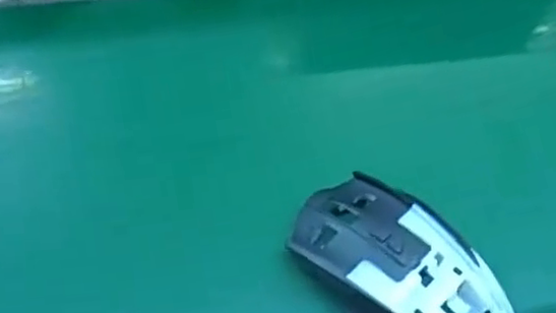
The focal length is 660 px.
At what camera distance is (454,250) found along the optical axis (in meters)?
0.317

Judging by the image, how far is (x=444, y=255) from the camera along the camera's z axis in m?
0.316

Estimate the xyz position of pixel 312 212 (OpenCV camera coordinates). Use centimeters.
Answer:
(1.7, 2.8, 33.9)

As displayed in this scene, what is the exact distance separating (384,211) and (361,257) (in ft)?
0.101

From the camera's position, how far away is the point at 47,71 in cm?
41.0

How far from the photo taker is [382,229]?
32.1 cm

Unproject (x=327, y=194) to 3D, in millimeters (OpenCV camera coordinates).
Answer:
(25, 19, 343)

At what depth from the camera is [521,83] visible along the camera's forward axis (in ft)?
1.908

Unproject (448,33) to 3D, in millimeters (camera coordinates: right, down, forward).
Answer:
(129, -95, 515)

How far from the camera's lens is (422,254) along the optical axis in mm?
313

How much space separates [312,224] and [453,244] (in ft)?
0.221

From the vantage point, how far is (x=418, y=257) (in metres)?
0.311

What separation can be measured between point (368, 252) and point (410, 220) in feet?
0.094

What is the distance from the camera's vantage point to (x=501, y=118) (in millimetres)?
589

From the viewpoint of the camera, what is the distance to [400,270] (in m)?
0.306
